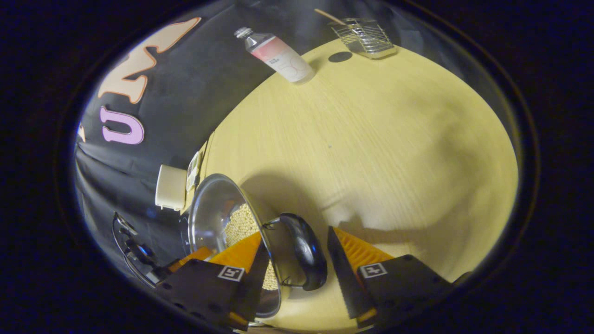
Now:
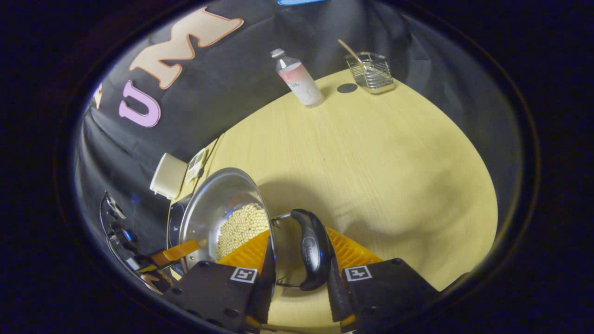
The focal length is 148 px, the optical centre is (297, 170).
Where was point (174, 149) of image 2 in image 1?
[170, 158]
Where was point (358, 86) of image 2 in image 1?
[353, 53]
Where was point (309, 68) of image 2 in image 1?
[288, 42]
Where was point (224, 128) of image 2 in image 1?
[212, 126]
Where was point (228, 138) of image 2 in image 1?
[218, 137]
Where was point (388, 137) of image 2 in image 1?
[408, 108]
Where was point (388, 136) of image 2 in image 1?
[408, 107]
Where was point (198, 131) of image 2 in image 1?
[187, 136]
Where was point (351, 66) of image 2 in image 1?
[339, 33]
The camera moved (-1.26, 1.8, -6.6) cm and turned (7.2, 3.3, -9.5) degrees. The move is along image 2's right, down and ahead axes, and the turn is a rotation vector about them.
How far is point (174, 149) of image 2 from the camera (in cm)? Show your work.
Match in image 1: (170, 158)
Lens distortion: too large to triangulate
Depth: about 58.3 cm
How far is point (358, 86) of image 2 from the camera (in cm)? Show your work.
Match in image 1: (353, 53)
Lens distortion: too large to triangulate
Depth: about 30.6 cm
